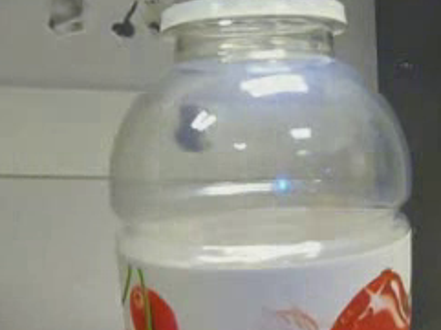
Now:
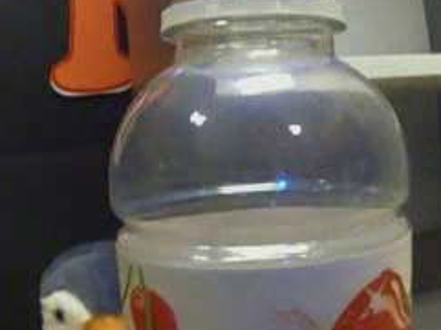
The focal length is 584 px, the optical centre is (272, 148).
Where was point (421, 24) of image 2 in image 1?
hidden
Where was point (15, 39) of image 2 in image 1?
out of view
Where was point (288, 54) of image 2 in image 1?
moved
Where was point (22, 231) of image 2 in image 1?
out of view
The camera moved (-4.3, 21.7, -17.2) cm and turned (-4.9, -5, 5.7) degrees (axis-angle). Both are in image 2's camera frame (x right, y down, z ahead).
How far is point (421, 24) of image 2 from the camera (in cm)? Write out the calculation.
In image 1: hidden, so can't triangulate
Estimated depth ≈ 71.4 cm
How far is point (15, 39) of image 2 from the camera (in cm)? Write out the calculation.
In image 1: out of view, so can't triangulate
Estimated depth ≈ 69.4 cm
